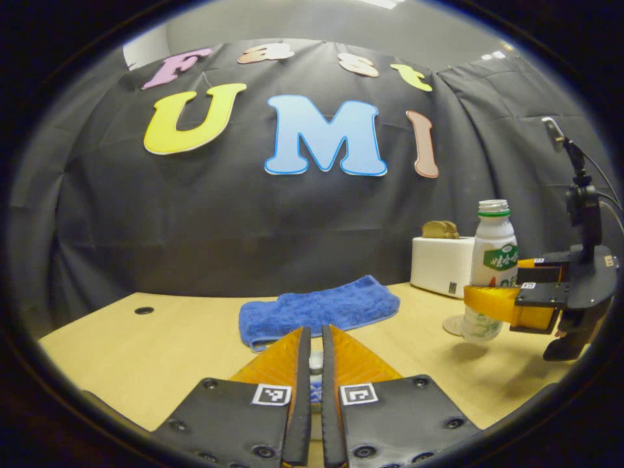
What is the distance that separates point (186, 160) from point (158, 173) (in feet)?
0.328

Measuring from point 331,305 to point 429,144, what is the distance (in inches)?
28.20

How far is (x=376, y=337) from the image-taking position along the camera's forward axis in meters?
0.315

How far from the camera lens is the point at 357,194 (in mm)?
568

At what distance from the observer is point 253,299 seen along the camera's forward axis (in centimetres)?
53.5

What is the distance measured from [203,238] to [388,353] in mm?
515

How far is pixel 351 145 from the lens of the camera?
21.87 inches

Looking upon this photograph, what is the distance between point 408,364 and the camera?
0.714 ft

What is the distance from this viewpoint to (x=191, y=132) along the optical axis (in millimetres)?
467

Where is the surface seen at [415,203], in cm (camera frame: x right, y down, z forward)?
(33.0, -11.2, 61.2)

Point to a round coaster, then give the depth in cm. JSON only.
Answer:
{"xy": [454, 325], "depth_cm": 29.0}

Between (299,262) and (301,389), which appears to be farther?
(299,262)

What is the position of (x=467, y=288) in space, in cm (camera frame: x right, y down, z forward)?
(20.1, 7.9, 20.7)

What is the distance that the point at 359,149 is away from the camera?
561mm

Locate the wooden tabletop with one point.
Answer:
[155, 351]

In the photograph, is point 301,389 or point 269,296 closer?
point 301,389

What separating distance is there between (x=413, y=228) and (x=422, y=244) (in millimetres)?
95

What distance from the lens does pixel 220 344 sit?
0.296m

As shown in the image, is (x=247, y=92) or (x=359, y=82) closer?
(x=247, y=92)
